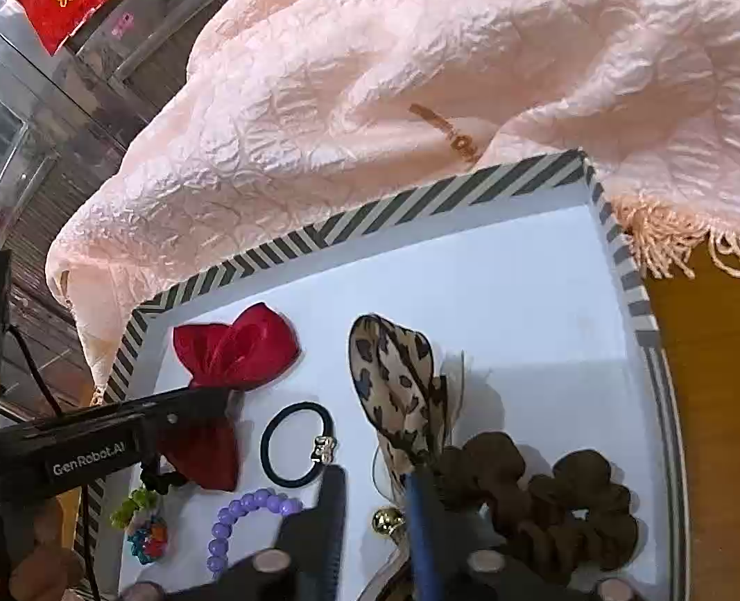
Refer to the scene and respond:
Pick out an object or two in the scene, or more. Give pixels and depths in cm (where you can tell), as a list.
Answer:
- charm (296, 444): 20.0 cm
- red fabric bow (237, 346): 23.3 cm
- leopard-print bow (397, 367): 13.8 cm
- purple bead bracelet (244, 520)
- brown scrunchie (563, 507): 11.0 cm

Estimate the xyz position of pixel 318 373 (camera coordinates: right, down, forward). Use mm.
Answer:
(-27, 38, 218)

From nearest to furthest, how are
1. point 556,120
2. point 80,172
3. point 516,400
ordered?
point 516,400
point 556,120
point 80,172

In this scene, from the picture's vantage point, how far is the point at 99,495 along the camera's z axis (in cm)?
23.2

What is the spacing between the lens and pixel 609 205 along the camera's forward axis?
0.144 meters

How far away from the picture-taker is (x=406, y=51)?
204 mm

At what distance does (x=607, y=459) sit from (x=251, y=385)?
185mm

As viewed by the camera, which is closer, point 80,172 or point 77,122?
point 77,122

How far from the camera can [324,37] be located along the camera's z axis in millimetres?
254

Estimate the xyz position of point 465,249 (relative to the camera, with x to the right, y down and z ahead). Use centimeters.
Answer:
(4.8, -2.7, 21.4)

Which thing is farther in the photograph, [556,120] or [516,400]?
[556,120]

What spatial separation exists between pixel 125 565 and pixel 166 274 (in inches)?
9.76

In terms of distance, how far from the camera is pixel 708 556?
90 mm

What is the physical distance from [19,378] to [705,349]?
2.352 metres

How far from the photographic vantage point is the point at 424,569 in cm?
7.2

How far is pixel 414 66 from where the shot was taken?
0.201 metres

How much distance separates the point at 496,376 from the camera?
0.169 meters

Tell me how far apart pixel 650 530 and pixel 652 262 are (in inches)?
4.61
